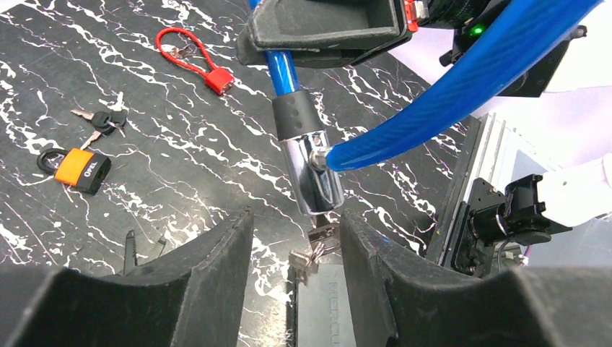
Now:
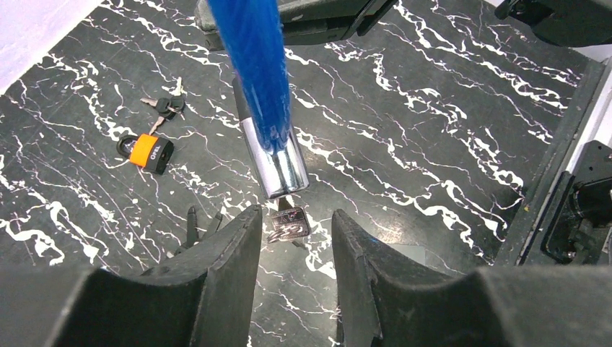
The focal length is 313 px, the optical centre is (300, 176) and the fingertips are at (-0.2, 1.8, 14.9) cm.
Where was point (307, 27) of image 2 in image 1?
[327, 54]
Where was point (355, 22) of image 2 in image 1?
[361, 55]
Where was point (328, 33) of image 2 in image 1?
[338, 61]
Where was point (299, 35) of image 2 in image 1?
[318, 60]
